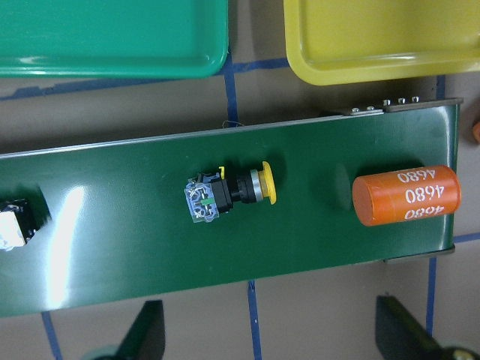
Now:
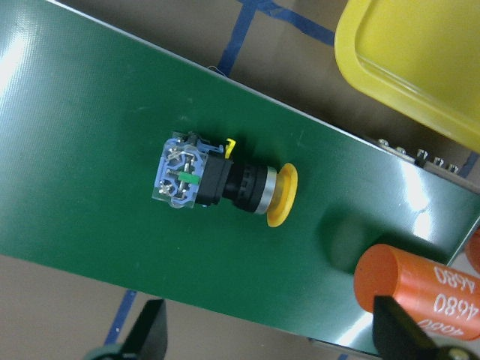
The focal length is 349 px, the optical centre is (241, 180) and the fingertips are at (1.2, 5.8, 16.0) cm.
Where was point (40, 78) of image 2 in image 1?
[104, 189]
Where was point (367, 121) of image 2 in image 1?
[346, 97]
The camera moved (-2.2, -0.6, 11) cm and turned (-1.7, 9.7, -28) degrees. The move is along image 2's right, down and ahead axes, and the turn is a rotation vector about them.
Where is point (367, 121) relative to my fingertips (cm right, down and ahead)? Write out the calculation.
In image 1: (346, 97)
Lens distortion: small
With the camera's turn undone = (346, 97) rotated by (1.7, -9.7, 28) degrees = (314, 133)
Shift in x = 314 - 367 = -53 px
Pixels from centre = 314 - 241 = 73 px
Depth = (focal length * move right - pixels from centre * move ahead) / shift = (349 * (-2.2) - 73 * 11) / (-53) = (-767.8 - 803) / (-53) = -1570.8 / (-53) = 29.6 cm
Right of the camera = (x - centre x) * depth / focal length = (367 - 241) * 29.6 / 349 = 10.7 cm
Down from the camera = (y - centre y) * depth / focal length = (121 - 180) * 29.6 / 349 = -5.0 cm
From the fingertips = (right, down, depth) - fingertips = (10.7, -5.0, 29.6) - (1.2, 5.8, 16.0) = (9.5, -10.8, 13.6) cm
If I closed now, would that point be between the fingertips? no
